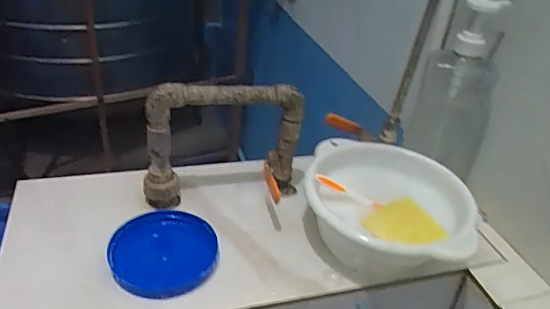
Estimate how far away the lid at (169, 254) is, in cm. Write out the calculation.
Opposite edges: (106, 254), (218, 254)
Real size ≈ 13.1 cm
Size in the image = 218 - 106 = 112 px
Focal length ≈ 460 px
Depth = focal length × real size / size in the image = 460 × 13.1 / 112 = 53.8 cm
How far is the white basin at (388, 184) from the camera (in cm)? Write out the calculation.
Opposite edges: (308, 203), (476, 203)
Real size ≈ 21.1 cm
Size in the image = 476 - 308 = 168 px
Depth = focal length × real size / size in the image = 460 × 21.1 / 168 = 57.8 cm
